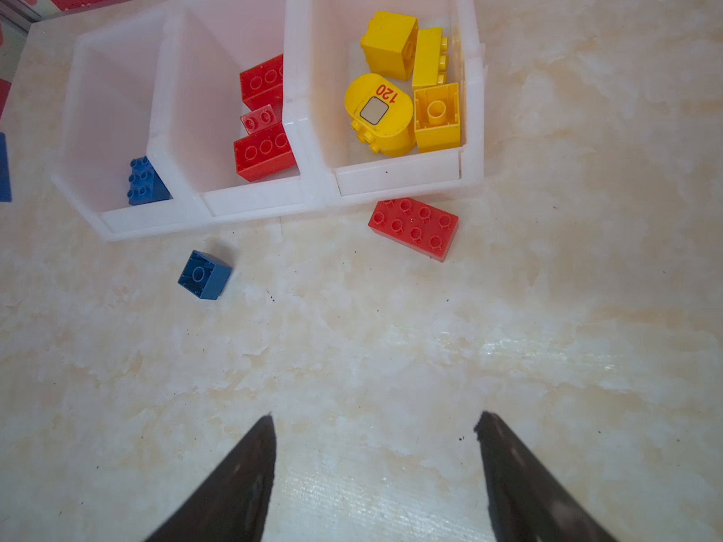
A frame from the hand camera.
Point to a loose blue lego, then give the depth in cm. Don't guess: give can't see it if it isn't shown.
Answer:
(204,274), 28.0 centimeters
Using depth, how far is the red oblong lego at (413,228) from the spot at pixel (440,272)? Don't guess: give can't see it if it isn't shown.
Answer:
Around 4.0 centimeters
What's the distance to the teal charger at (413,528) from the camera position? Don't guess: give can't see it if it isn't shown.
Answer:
can't see it
